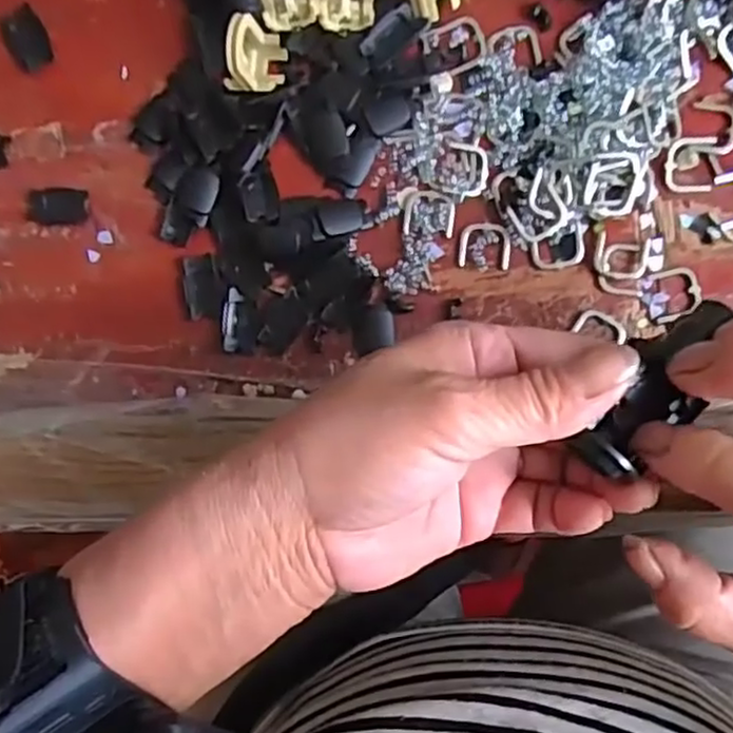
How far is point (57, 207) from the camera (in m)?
0.28
